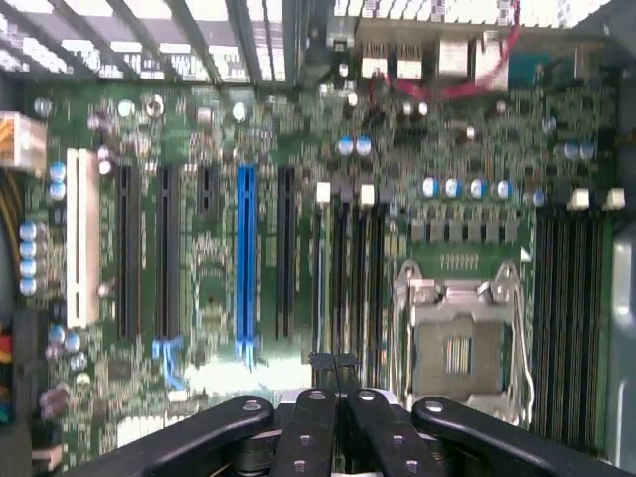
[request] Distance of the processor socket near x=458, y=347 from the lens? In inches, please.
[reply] 8.5in or so.
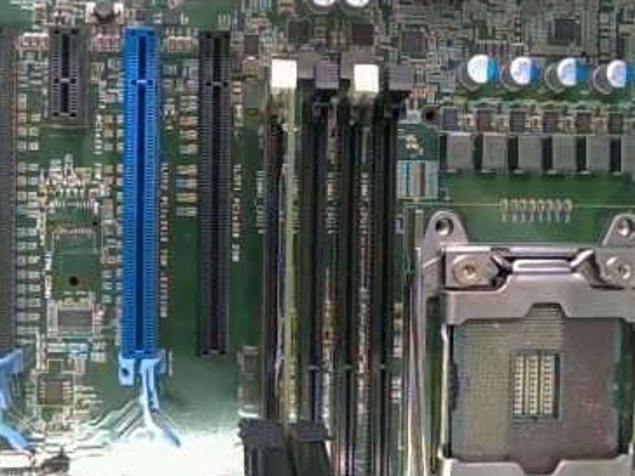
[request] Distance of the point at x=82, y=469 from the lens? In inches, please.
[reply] 7.6in or so.
